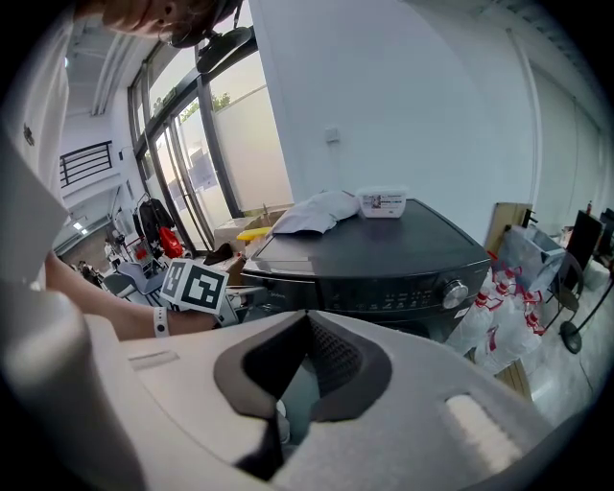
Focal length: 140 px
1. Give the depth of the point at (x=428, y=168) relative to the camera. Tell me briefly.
Close to 722 millimetres.
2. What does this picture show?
A wide-angle view from a gripper in front of a dark appliance with a control knob, in a bright white-walled room with tall glass doors.
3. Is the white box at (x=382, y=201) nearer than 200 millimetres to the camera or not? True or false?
False
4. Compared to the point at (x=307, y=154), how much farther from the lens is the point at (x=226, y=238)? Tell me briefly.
435 millimetres farther.
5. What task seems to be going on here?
Possibly doing laundry
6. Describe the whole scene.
A gripper's jaws point toward a dark front-control machine that has a pale cloth and a plastic tub on top. A person's arm and a device with a black-and-white square marker are on the left, with glass doors and a clothes rack behind them. On the right, clear plastic containers with red parts sit near some furniture on a shiny floor.
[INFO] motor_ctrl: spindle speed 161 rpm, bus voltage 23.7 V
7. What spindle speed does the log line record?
161 rpm
